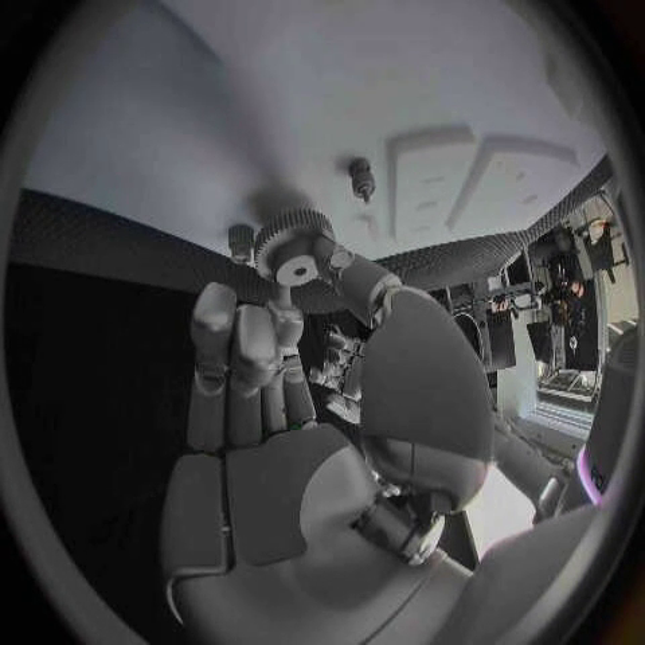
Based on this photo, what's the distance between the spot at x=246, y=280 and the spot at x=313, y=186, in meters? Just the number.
0.183
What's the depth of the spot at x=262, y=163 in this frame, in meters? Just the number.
0.082
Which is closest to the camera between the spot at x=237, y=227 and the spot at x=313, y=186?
spot at x=313, y=186
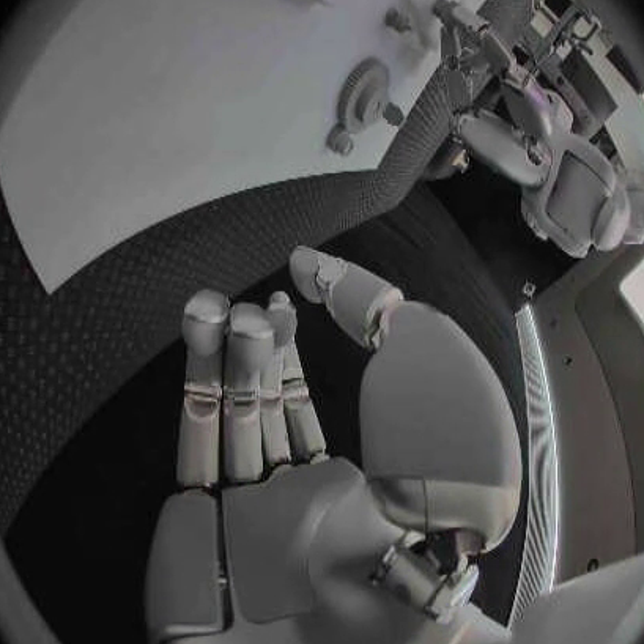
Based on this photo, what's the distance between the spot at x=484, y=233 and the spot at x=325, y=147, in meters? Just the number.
2.524
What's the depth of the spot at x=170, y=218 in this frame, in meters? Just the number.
0.111
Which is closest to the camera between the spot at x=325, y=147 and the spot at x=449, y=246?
spot at x=325, y=147
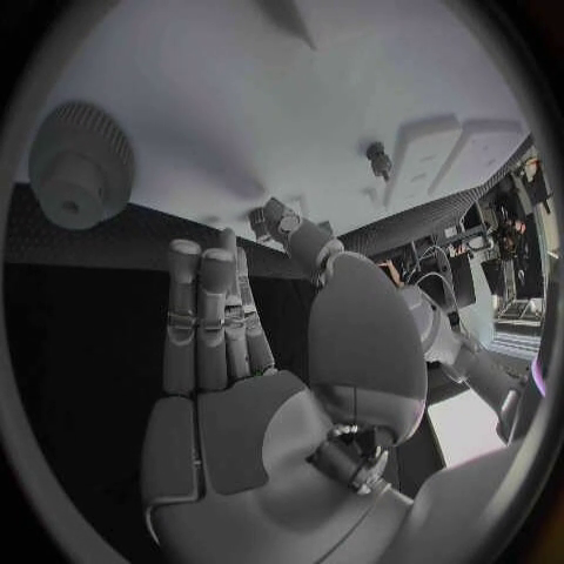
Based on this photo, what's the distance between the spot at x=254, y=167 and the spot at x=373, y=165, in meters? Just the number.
0.079
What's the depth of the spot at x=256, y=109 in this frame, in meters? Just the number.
0.054
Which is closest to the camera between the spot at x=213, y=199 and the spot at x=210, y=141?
spot at x=210, y=141
